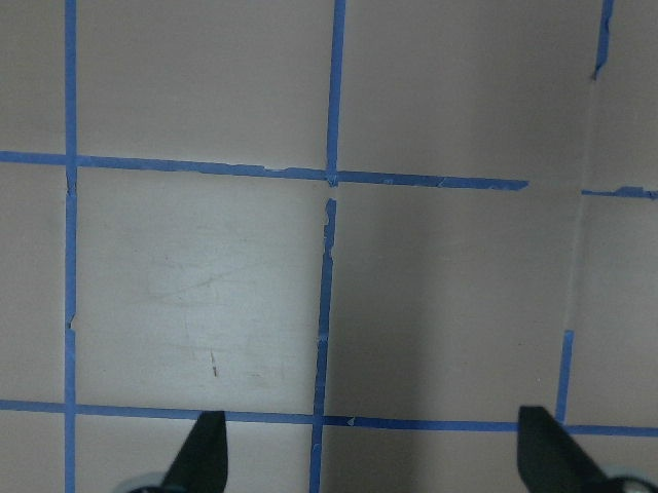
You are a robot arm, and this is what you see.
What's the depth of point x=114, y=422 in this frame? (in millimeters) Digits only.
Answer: 466
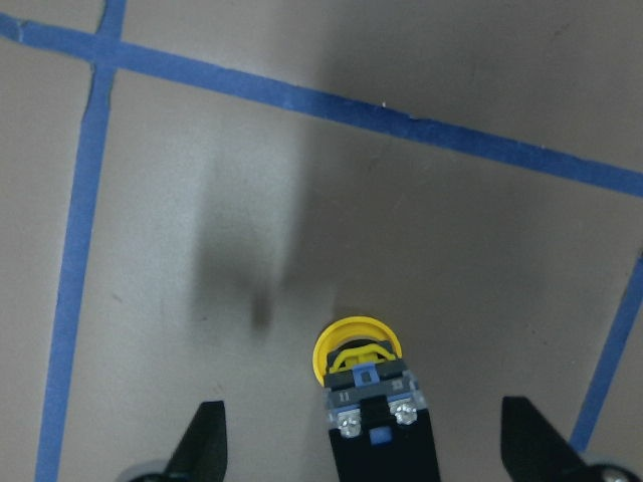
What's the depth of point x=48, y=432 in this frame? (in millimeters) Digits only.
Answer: 208
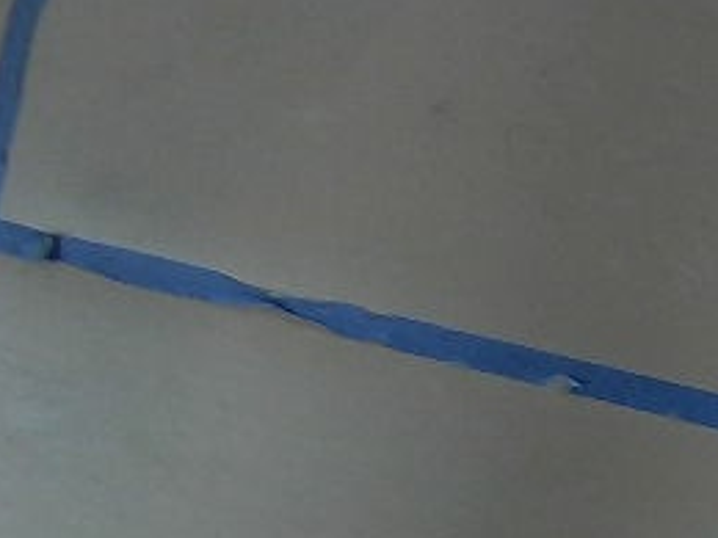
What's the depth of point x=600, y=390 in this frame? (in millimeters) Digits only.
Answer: 358
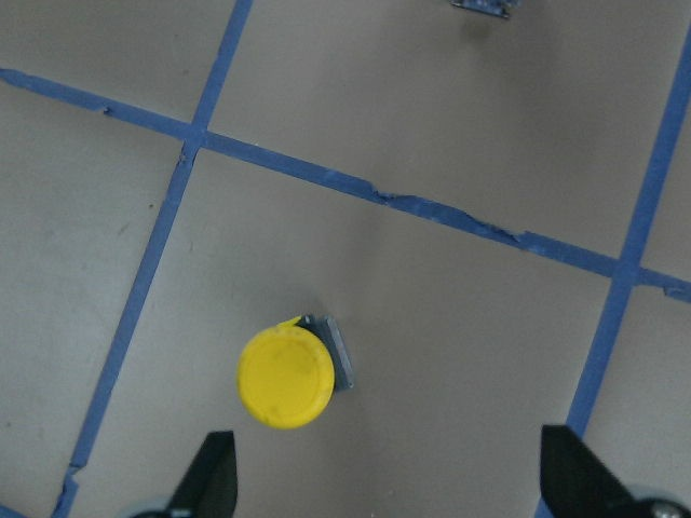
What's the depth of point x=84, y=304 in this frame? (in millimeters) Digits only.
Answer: 285
